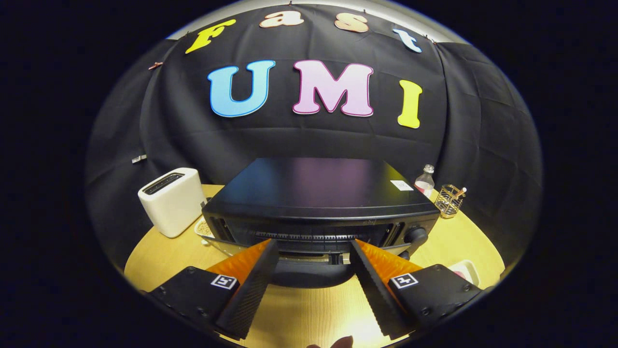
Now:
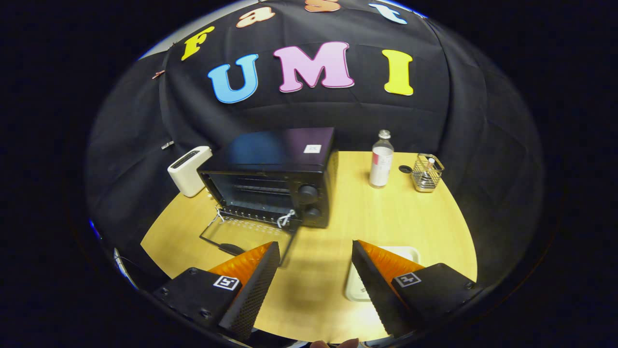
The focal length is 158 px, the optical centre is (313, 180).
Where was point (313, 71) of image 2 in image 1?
[334, 94]
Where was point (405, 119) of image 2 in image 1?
[410, 152]
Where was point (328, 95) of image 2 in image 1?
[345, 123]
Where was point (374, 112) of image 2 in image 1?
[386, 145]
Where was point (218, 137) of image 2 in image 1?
[203, 159]
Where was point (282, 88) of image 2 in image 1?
[296, 107]
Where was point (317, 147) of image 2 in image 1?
[404, 183]
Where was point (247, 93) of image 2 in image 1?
[251, 107]
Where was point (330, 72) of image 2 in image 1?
[351, 98]
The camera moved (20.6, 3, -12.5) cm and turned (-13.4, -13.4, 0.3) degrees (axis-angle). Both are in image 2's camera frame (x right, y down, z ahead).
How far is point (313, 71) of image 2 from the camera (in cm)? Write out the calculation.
Match in image 1: (334, 94)
Lens distortion: too large to triangulate
Depth by eye: about 56.2 cm
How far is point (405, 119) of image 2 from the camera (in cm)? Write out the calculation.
Match in image 1: (410, 152)
Lens distortion: too large to triangulate
Depth by eye: about 65.9 cm
